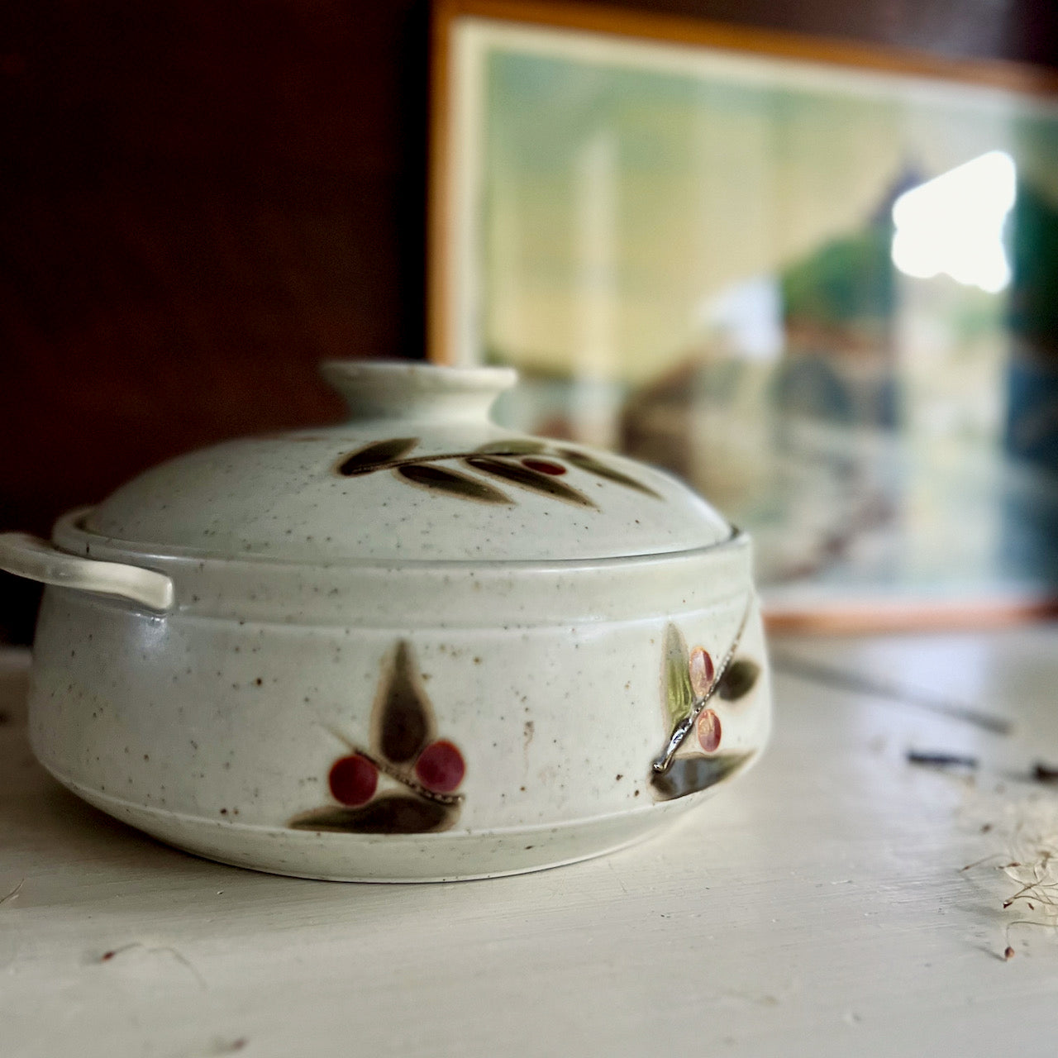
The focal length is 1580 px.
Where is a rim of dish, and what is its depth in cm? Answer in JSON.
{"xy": [364, 564], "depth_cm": 40.6}
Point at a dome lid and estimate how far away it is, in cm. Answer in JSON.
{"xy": [405, 488], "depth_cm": 43.2}
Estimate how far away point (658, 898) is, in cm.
44.3
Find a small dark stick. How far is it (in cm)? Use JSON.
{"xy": [941, 759], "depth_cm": 57.3}
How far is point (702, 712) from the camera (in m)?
0.441
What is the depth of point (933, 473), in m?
0.853
